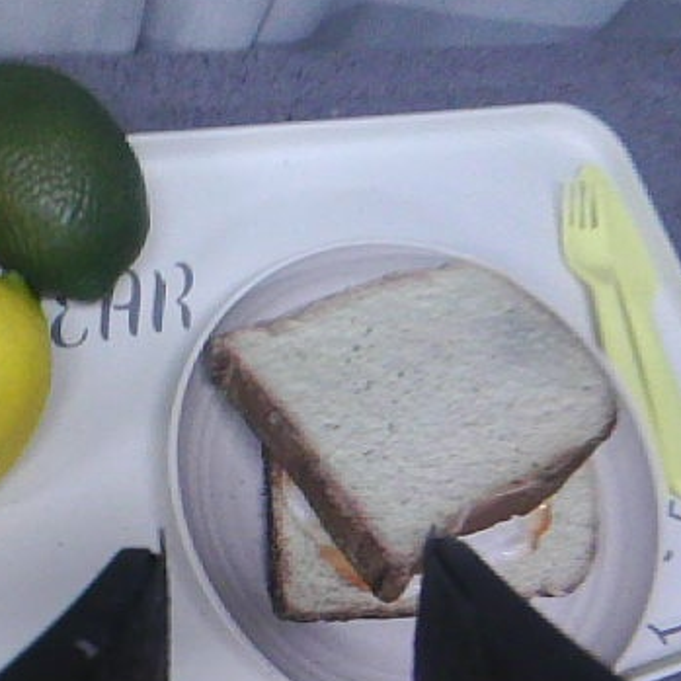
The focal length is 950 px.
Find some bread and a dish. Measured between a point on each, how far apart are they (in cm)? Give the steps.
Bread: at (426, 400), depth ≈ 34.3 cm
Dish: at (352, 668), depth ≈ 34.4 cm
Difference across the image ≈ 10.0 cm
Depth difference = 34.4 - 34.3 = 0.1 cm
Distance = sqrt(difference across the image^2 + depth difference^2) = sqrt(10.0^2 + 0.1^2) = 10.0 cm
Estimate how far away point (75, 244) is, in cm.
32.1
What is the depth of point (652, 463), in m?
0.385
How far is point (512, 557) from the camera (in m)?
0.359
